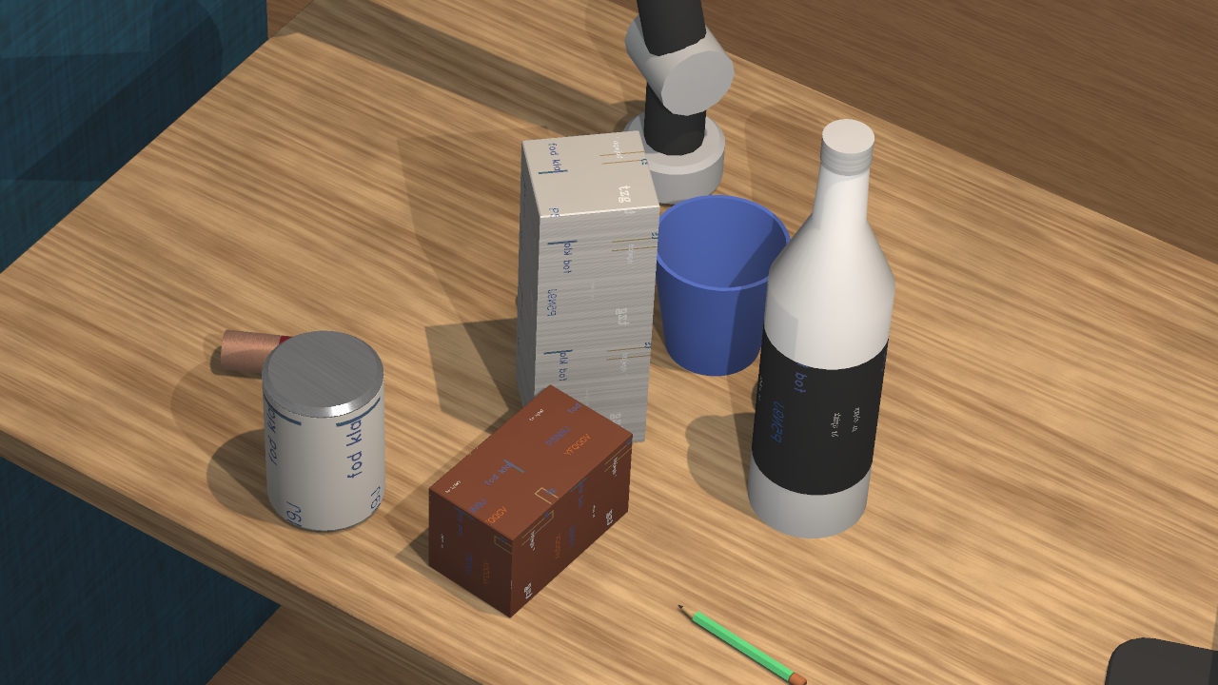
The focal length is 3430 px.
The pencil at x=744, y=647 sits 6.8 ft from the camera.
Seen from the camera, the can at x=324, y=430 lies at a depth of 6.8 ft.
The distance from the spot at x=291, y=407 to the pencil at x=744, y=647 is 1.0 ft.
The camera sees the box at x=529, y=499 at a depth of 6.8 ft.
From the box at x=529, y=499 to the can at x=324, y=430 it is 0.4 ft.
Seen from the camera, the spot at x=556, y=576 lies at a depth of 6.9 ft.
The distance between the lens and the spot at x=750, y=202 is 7.3 ft.
